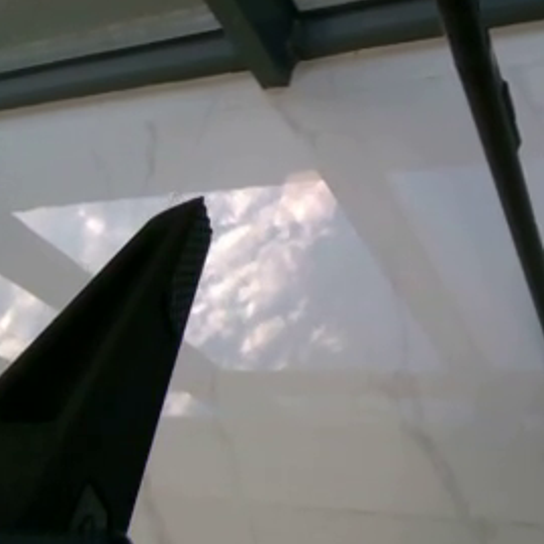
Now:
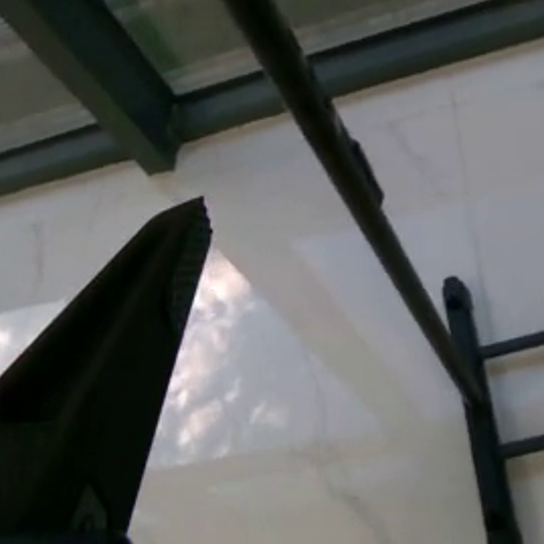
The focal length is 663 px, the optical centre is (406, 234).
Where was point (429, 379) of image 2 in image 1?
[518, 335]
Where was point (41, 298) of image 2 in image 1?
[151, 191]
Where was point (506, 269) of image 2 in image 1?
out of view
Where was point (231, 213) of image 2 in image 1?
[335, 137]
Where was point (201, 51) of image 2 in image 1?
out of view
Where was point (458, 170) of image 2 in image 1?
out of view
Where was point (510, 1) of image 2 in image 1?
out of view
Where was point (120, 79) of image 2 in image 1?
out of view
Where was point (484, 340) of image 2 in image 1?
out of view
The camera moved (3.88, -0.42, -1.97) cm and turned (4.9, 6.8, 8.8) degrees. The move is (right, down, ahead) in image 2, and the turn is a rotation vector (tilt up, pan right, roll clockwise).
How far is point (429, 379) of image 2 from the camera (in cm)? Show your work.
Match in image 1: (518, 335)
Lens distortion: small
Without the rotation = (518, 335) rotated by (-4.9, -6.8, -8.8) degrees = (458, 379)
Shift in x = 458 - 429 = 29 px
Pixels from centre = 458 - 406 = 52 px
Depth = (focal length · move right - pixels from centre · move ahead) / shift = (663 · 3.88 - 52 · (-1.97)) / 29 = (2572.44 - (-102.44)) / 29 = 2674.88 / 29 = 92.2 cm
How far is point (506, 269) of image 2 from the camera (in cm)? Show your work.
Match in image 1: out of view, so can't triangulate
Depth ≈ 99.1 cm
